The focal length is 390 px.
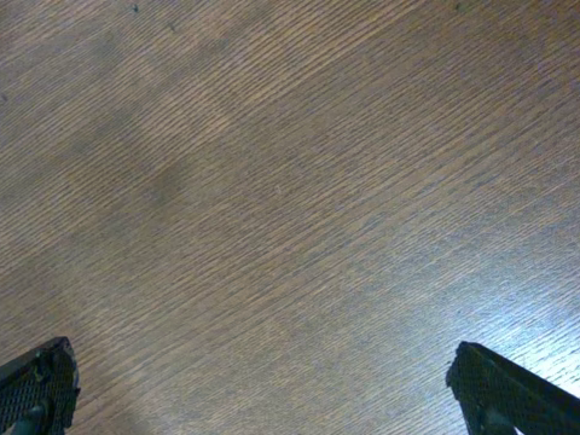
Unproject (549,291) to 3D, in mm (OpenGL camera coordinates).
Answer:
(140, -40, -222)

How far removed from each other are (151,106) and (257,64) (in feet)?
0.219

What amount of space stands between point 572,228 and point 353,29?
16.3 centimetres

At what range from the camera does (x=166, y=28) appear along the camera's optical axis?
0.226 metres

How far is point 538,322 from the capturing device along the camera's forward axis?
0.221 meters

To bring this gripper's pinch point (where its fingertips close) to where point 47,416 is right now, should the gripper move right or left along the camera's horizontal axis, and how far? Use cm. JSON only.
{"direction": "left", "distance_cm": 4.5}

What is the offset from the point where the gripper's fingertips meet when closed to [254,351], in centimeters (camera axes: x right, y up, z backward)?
(-1.4, -4.1, -12.6)

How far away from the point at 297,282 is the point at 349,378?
6.1cm

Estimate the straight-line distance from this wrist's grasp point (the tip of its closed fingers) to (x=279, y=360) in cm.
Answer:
13.4

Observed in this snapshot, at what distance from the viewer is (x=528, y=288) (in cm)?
22.2

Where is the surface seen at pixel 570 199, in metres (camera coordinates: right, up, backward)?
(0.153, 0.010, -0.223)

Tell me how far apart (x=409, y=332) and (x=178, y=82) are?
194mm

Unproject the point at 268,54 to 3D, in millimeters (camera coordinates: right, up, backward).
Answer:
(-13, 94, -225)

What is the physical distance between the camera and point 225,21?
0.226 metres

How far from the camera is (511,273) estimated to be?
222 millimetres

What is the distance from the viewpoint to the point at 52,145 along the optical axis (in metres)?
0.224

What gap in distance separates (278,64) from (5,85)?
6.56 inches

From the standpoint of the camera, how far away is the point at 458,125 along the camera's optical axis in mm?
224

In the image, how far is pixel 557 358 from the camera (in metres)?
0.221

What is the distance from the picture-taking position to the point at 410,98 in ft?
0.736

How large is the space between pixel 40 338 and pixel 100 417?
0.191ft

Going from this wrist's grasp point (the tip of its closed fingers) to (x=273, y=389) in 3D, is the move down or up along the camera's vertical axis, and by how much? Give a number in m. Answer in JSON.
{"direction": "down", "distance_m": 0.062}
